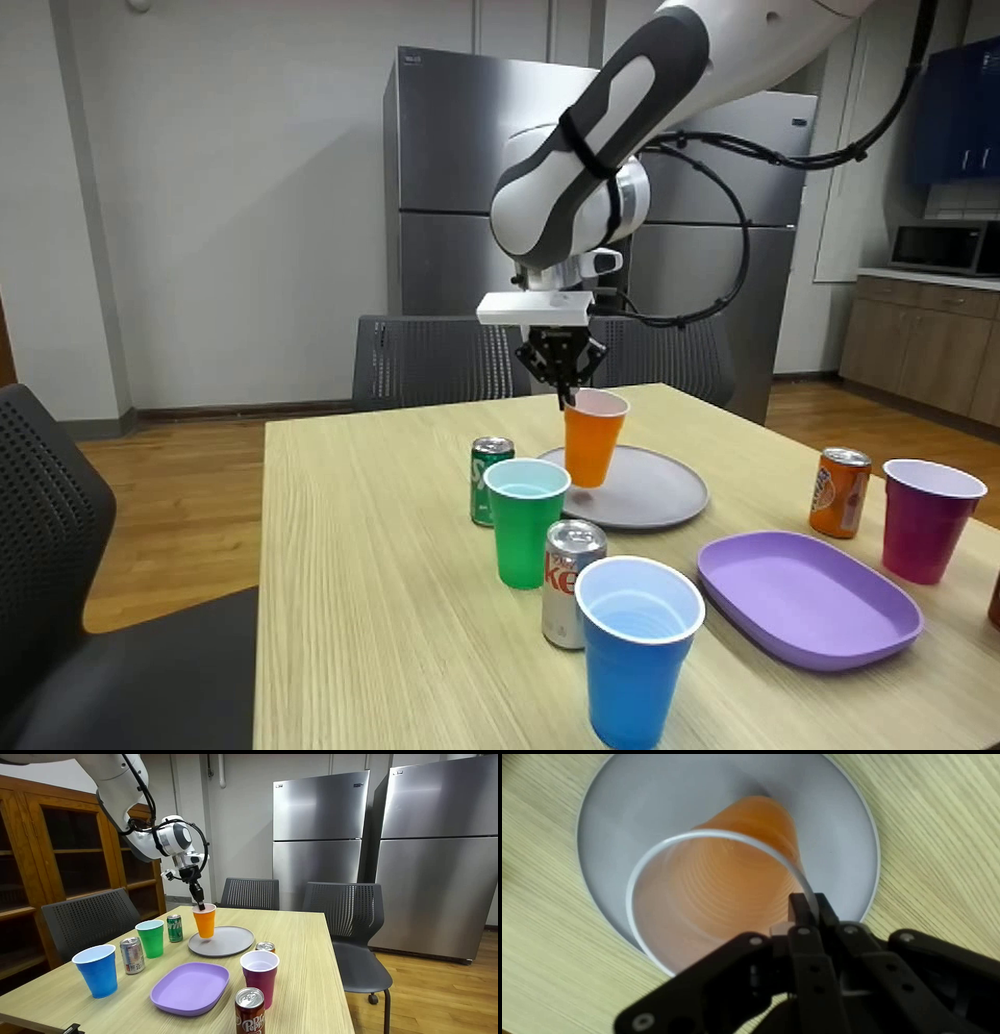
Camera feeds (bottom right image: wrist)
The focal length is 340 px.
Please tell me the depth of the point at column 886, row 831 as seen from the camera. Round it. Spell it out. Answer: Twenty-eight centimetres
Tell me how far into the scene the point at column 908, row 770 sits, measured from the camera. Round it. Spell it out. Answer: Twenty-six centimetres
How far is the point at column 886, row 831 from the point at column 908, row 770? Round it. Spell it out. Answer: Five centimetres
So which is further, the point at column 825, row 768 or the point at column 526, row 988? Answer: The point at column 526, row 988
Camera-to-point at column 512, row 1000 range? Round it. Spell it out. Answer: Forty-five centimetres
